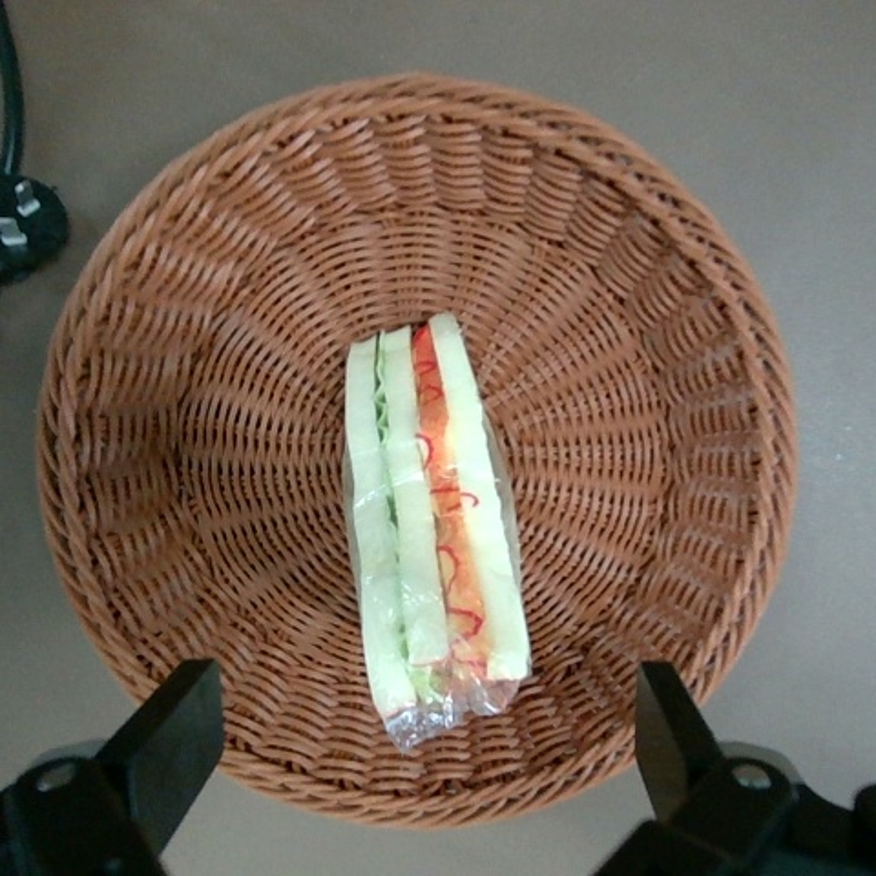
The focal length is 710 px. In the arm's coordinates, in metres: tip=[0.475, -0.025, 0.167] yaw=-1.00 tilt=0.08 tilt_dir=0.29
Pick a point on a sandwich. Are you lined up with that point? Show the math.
Sandwich: pixel (431, 530)
Spot straight below the gripper: (442, 603)
Offset right in the picture: about -0.004 m
Offset up in the picture: about 0.019 m
Picture right, in the arm's axes = (cos(yaw), sin(yaw)) = (cos(-1.00), sin(-1.00)) = (0.540, -0.841)
Picture up, in the arm's axes = (-sin(yaw), cos(yaw)) = (0.841, 0.540)
Move = offset right * picture right + offset up * picture up = -0.004 * (0.540, -0.841) + 0.019 * (0.841, 0.540) = (0.014, 0.014) m
Target = tip + move = (0.475, -0.025) + (0.014, 0.014) = (0.489, -0.011) m
Distance to move = sqrt(0.014^2 + 0.014^2) = 0.01980 m
Lined up (within 0.02 m)? 0.01980 < 0.02, so yes
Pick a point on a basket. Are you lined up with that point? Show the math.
Basket: pixel (172, 329)
Spot straight below the gripper: (442, 603)
Offset right in the picture: about -0.113 m
Offset up in the picture: about 0.090 m
Picture right, in the arm's axes = (cos(yaw), sin(yaw)) = (cos(-1.00), sin(-1.00)) = (0.540, -0.841)
Picture up, in the arm's axes = (-sin(yaw), cos(yaw)) = (0.841, 0.540)
Move = offset right * picture right + offset up * picture up = -0.113 * (0.540, -0.841) + 0.090 * (0.841, 0.540) = (0.015, 0.144) m
Target = tip + move = (0.475, -0.025) + (0.015, 0.144) = (0.490, 0.119) m
Distance to move = sqrt(0.015^2 + 0.144^2) = 0.145 m
Lined up (within 0.02 m)? 0.145 >= 0.02, so no
